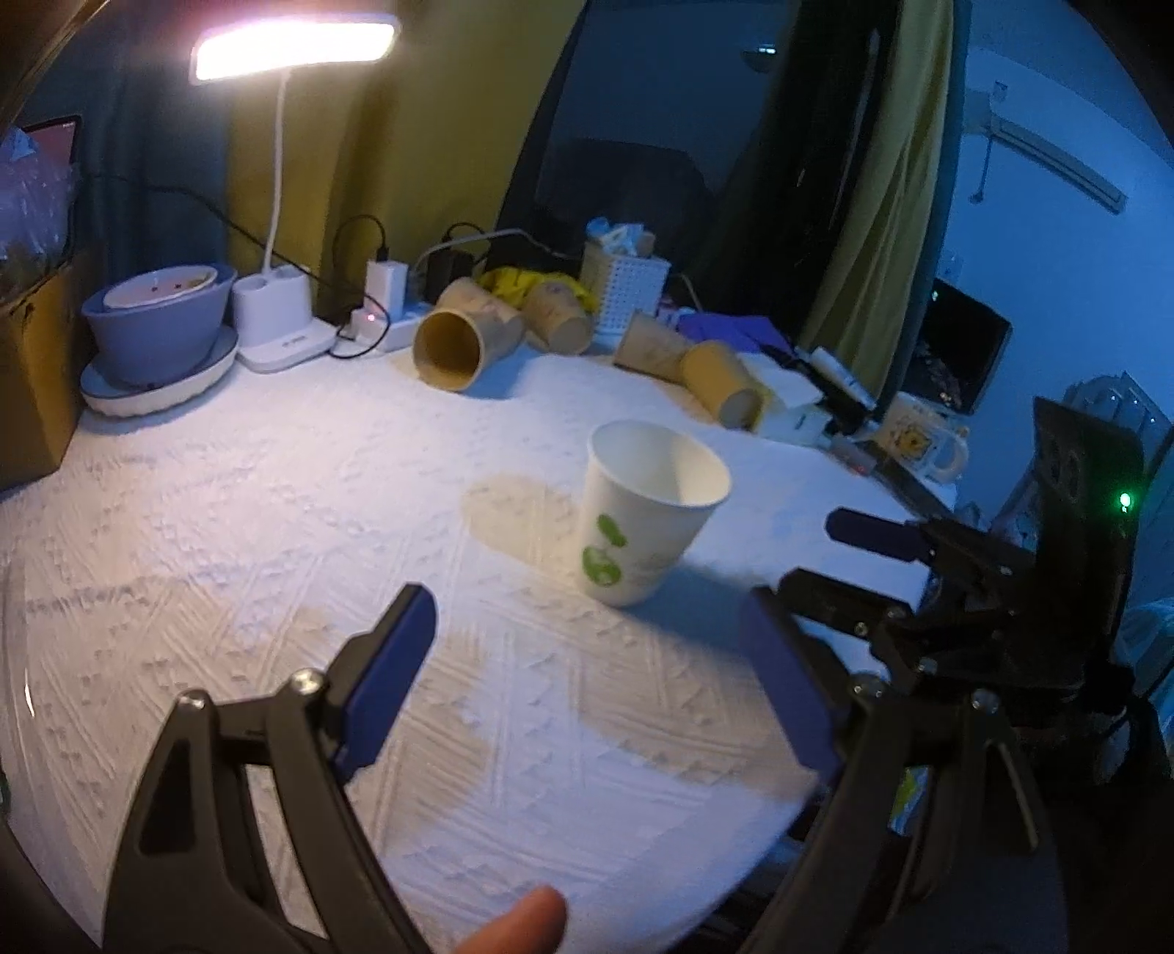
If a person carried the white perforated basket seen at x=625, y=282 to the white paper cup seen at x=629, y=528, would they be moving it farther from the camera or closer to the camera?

Closer.

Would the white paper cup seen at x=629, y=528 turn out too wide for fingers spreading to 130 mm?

Nope.

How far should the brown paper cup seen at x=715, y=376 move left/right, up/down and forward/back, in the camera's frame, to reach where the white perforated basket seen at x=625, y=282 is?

Left: 78 mm, then up: 156 mm, then forward: 126 mm.

